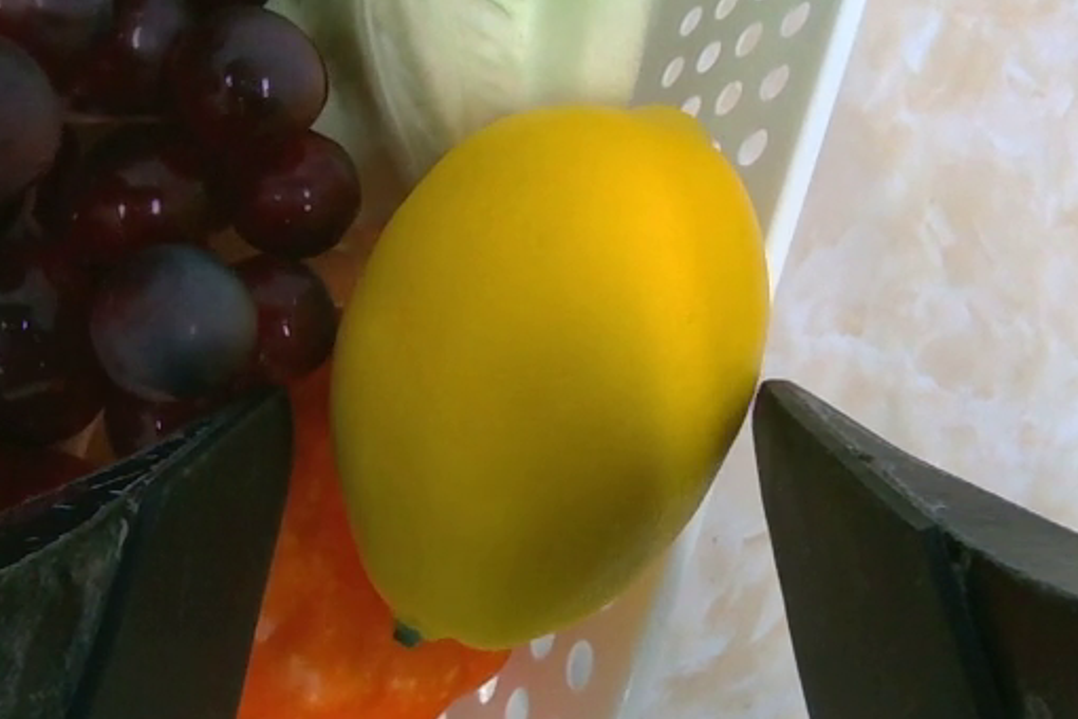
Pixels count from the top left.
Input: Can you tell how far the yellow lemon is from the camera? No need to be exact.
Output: about 116 mm
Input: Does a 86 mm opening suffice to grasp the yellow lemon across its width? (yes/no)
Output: yes
